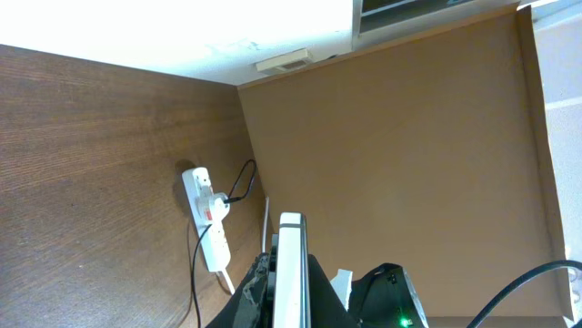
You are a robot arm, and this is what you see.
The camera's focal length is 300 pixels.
How much further away from here is the spot at column 298, row 141 than the spot at column 119, row 135 (cm)? Digits only.
=> 48.7
Which of these two is further from the camera: the spot at column 245, row 144, the spot at column 103, row 260?
=> spot at column 245, row 144
How far away does the spot at column 216, row 251 sit from the point where this was shot (cm)? Digits only.
=> 57.5
Can you tell how far the spot at column 155, row 294 is from the camera (cm)? Digits only.
=> 43.6
how far is the spot at column 155, row 294 from the spot at column 228, row 169 in real life
Measure in cm. Digits only.
=> 36.9
Give me the range from the camera to the spot at column 228, row 169. Measure in cm. Digits only.
=> 75.6
Could you work out the distance between the spot at column 119, row 135 and the spot at column 298, row 141 (cm)? Digits only.
=> 55.9
